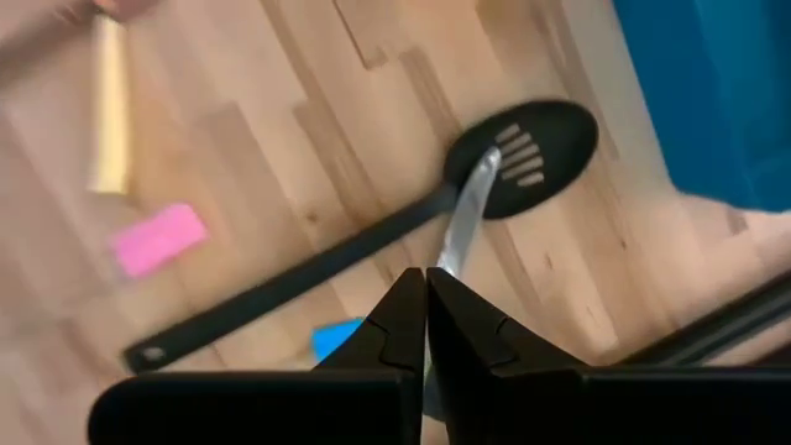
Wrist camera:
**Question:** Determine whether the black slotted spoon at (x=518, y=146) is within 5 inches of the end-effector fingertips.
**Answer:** No

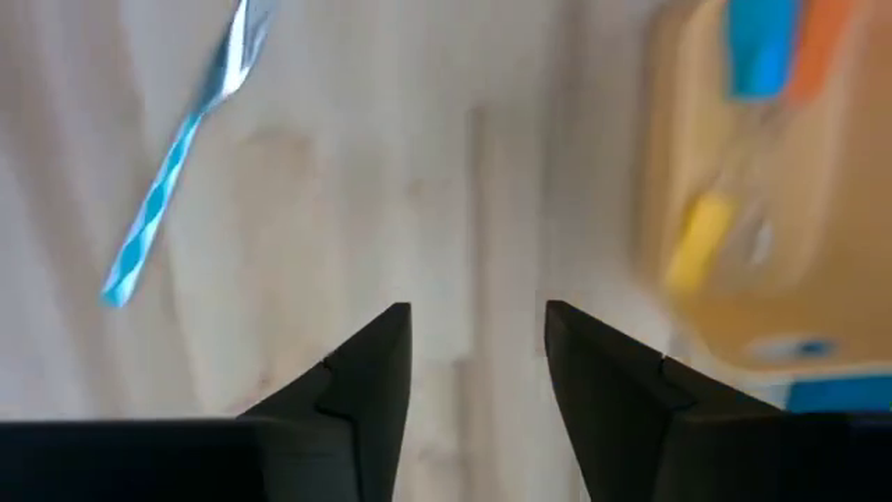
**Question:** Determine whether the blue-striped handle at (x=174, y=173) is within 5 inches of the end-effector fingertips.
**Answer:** No

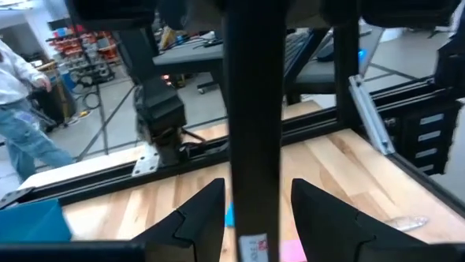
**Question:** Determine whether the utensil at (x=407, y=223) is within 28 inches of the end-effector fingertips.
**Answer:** Yes

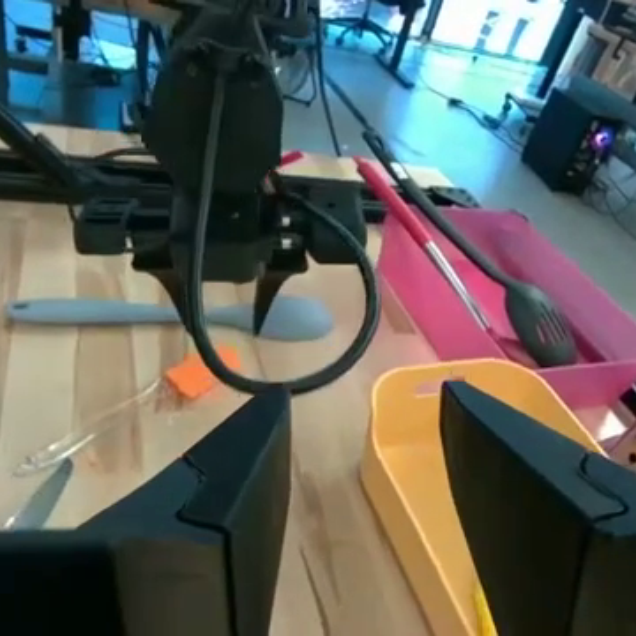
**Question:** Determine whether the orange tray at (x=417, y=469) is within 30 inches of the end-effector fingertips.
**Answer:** Yes

